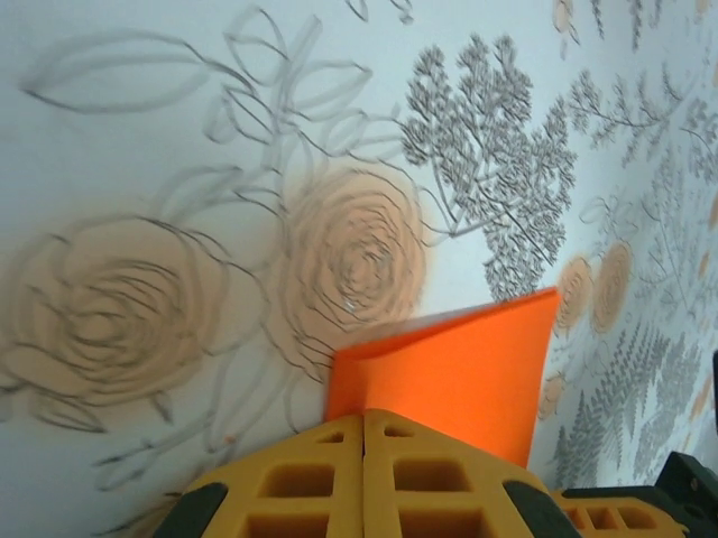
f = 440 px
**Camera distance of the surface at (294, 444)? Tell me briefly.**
The camera sees the surface at (294, 444) at a depth of 7.6 cm.

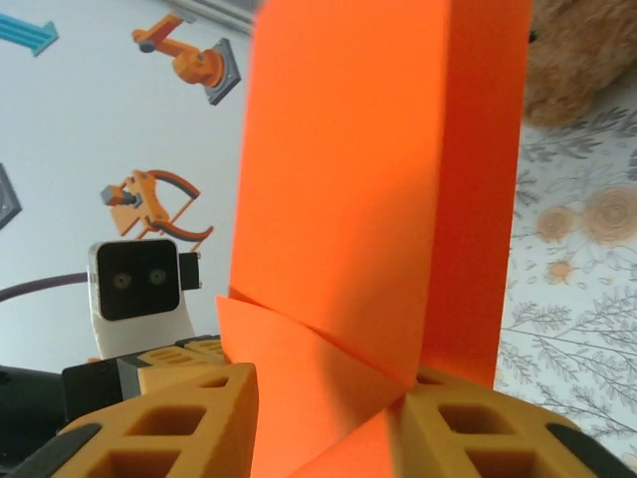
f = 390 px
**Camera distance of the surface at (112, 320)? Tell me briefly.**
The camera sees the surface at (112, 320) at a depth of 20.1 cm.

